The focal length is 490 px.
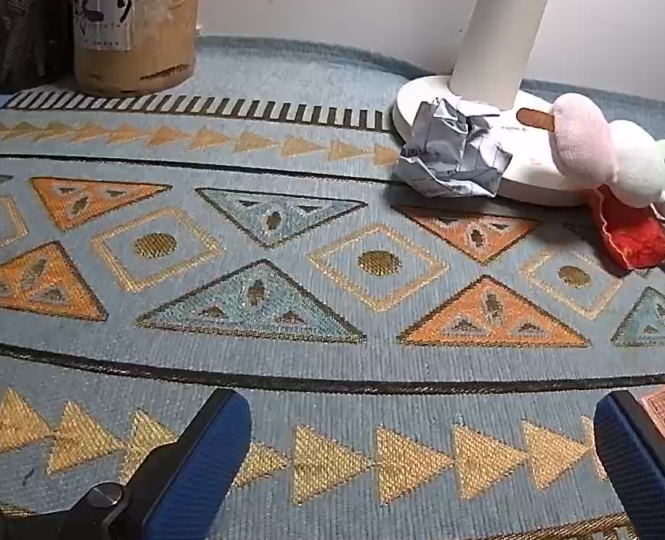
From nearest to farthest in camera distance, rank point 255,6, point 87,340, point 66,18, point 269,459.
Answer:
point 269,459 < point 87,340 < point 66,18 < point 255,6

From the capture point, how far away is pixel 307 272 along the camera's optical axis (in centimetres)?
20.8

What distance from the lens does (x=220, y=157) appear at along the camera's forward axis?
0.263m

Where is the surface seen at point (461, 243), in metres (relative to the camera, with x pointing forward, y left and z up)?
(0.233, -0.062, 0.013)

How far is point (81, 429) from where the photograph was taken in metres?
0.141

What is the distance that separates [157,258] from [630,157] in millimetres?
238

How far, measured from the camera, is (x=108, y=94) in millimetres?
303

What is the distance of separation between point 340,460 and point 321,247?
10.1 centimetres

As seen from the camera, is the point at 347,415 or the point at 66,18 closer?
the point at 347,415

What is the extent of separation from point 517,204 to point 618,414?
0.632ft

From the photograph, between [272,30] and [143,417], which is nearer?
[143,417]

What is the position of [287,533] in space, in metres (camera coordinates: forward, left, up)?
(0.128, 0.016, -0.076)

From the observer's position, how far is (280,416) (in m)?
0.157

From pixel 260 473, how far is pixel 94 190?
0.169 meters

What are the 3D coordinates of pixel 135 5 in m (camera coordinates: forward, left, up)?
(0.265, 0.133, 0.165)

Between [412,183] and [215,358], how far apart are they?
5.47 inches

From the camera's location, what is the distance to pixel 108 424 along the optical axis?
145 mm

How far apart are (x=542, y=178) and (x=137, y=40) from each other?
0.271 meters

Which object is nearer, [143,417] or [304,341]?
[143,417]

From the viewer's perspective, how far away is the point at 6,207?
214mm

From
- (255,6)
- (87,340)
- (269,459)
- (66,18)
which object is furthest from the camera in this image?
(255,6)

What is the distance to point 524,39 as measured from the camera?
286 millimetres

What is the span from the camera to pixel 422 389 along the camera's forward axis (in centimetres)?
17.0
